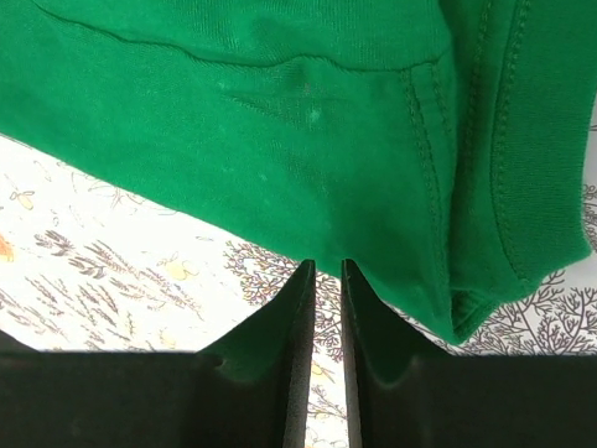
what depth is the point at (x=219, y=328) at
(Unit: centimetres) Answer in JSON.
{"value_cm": 24}
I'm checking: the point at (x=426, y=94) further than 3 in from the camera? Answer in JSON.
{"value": true}
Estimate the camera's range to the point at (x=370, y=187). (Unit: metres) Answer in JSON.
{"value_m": 0.13}
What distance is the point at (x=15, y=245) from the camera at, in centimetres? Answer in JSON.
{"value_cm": 28}
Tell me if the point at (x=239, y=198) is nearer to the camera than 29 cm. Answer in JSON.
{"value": true}
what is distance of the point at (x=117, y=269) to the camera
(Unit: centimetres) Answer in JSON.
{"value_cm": 25}
